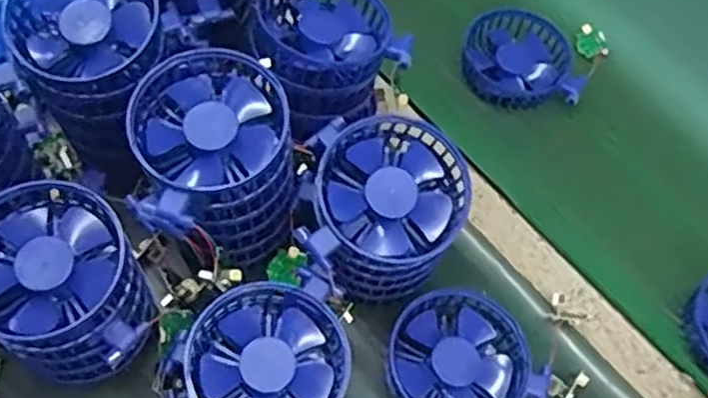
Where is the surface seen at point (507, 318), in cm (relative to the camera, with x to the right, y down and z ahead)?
(10.1, 7.9, 46.9)

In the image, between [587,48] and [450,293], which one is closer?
[450,293]

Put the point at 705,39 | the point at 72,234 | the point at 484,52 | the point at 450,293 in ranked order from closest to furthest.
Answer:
the point at 72,234
the point at 450,293
the point at 484,52
the point at 705,39

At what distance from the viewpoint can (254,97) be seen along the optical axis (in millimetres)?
421

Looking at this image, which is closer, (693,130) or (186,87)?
(186,87)

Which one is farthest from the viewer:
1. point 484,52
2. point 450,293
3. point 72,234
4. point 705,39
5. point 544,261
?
point 705,39

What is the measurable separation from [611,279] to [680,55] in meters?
0.249

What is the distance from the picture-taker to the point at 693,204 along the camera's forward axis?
76.7 cm

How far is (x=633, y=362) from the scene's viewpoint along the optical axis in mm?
504

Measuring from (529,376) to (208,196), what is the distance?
0.230 metres

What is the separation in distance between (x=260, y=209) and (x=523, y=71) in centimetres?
29.3

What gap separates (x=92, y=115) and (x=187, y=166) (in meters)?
0.089

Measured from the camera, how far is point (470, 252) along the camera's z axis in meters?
0.530

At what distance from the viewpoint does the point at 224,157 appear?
41.0 centimetres

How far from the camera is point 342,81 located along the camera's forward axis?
1.510 ft

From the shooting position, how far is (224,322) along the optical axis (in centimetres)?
40.3

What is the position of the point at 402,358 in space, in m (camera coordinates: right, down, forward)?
(0.031, 0.103, 0.457)

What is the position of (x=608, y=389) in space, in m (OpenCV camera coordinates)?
(0.177, 0.133, 0.498)

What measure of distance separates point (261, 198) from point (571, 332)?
252 millimetres

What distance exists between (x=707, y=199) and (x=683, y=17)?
0.191m

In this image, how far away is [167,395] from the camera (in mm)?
445

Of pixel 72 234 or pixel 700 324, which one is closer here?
pixel 72 234

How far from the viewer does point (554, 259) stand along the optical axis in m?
0.538
